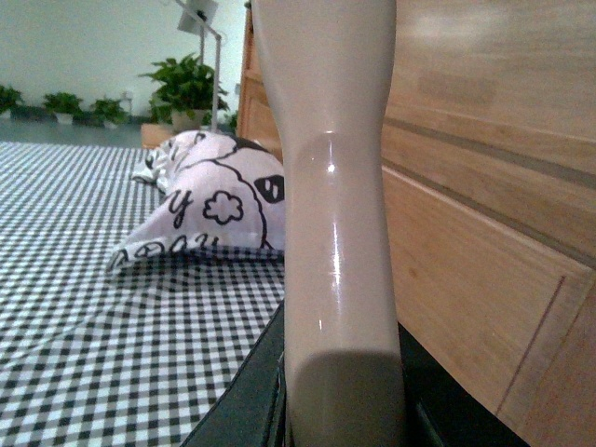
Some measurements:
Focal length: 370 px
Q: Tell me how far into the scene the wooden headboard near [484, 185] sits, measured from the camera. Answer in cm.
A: 40.6 centimetres
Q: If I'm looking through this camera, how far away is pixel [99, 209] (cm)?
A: 85.4 centimetres
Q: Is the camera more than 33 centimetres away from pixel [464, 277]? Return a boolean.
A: True
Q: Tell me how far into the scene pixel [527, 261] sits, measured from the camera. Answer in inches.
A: 13.9 inches
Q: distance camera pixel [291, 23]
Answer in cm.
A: 9.8 centimetres
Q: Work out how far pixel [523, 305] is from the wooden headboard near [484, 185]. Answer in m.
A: 0.133 metres
